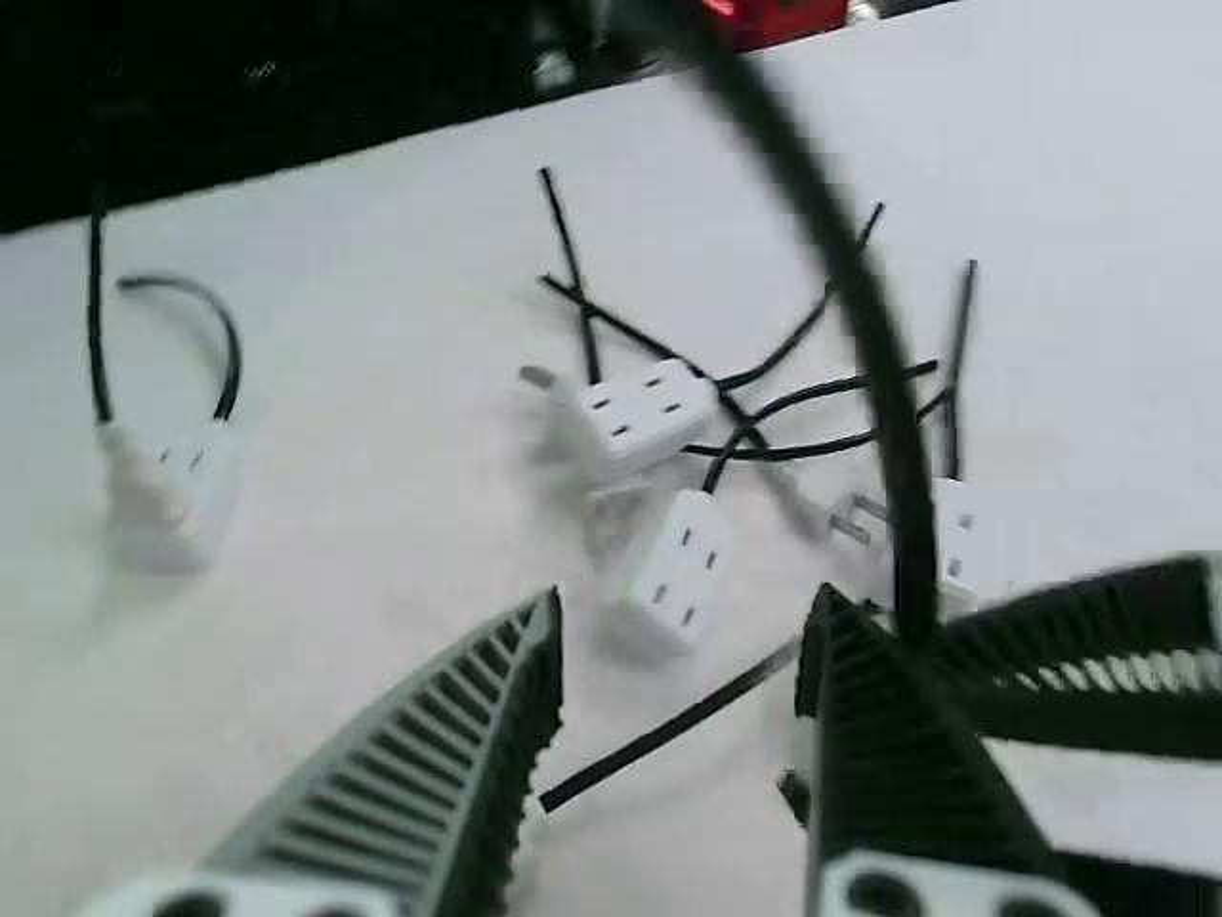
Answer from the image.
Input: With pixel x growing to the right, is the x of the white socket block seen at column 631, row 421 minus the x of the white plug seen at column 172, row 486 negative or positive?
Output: Positive
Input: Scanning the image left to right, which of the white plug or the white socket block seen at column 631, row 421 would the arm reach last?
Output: The white socket block
